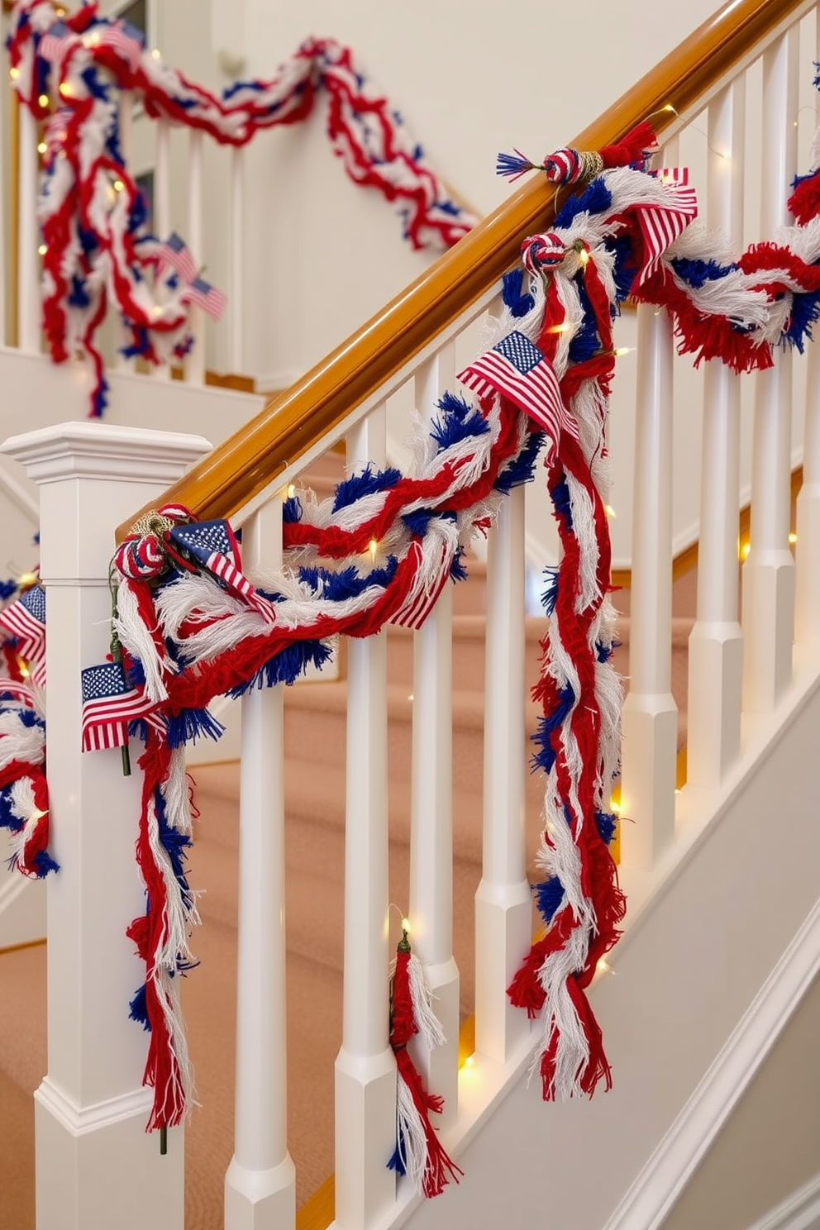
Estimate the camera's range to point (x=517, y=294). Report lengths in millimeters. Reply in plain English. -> Looking through the camera, point (x=517, y=294) is about 1346 millimeters away.
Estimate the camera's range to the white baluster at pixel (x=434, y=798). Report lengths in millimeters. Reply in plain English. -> Looking through the camera, the white baluster at pixel (x=434, y=798) is about 1355 millimeters away.
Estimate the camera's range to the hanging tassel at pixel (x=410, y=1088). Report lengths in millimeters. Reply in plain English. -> Looking through the camera, the hanging tassel at pixel (x=410, y=1088) is about 1331 millimeters away.
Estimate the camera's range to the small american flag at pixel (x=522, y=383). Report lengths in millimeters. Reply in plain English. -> Looking through the camera, the small american flag at pixel (x=522, y=383) is about 1263 millimeters away.
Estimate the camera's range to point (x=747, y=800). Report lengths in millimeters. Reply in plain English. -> Looking through the camera, point (x=747, y=800) is about 1599 millimeters away.
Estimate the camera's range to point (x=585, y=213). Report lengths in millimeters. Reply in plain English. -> Looking through the camera, point (x=585, y=213) is about 1334 millimeters away.
